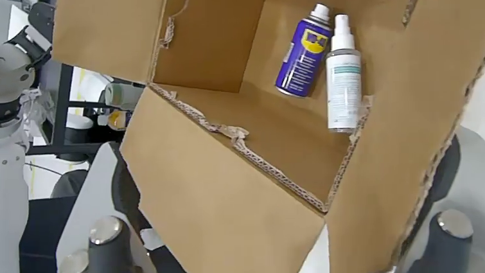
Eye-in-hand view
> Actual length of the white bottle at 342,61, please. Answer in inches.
5.5 inches
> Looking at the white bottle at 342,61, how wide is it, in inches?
1.5 inches
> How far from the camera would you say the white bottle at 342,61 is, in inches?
14.0 inches
